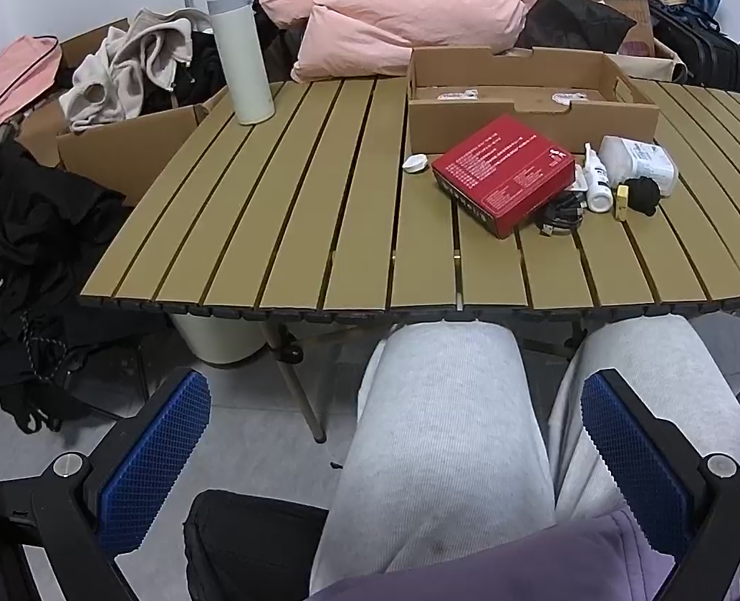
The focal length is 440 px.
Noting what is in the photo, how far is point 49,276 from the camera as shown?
66.2 centimetres

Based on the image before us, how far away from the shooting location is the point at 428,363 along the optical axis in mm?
322

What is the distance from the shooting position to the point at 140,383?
2.859 ft

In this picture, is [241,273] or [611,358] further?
[241,273]

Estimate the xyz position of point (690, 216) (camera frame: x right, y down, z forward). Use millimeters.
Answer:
(343, -79, 375)

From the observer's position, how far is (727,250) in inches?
13.29

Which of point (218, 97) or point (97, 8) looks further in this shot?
point (97, 8)

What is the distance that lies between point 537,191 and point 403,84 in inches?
15.46

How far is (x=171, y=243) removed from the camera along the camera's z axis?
44.8cm

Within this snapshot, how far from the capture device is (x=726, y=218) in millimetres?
365

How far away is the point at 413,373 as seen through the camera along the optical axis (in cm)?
32.1

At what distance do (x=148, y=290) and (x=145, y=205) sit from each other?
0.161 metres

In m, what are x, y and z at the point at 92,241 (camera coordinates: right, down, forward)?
(-0.528, -0.095, 0.712)

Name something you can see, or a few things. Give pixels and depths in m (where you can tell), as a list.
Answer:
- tall white flask (241,53): 0.528 m
- slatted table (283,218): 0.450 m
- black cable (562,214)
- red box (505,171): 0.377 m
- small white bottle (596,178): 0.389 m
- open cardboard tray (530,103)

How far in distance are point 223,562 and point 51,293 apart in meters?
0.677

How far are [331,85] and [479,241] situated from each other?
1.478 feet

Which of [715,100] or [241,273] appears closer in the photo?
[241,273]

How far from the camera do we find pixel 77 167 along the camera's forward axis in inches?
30.35
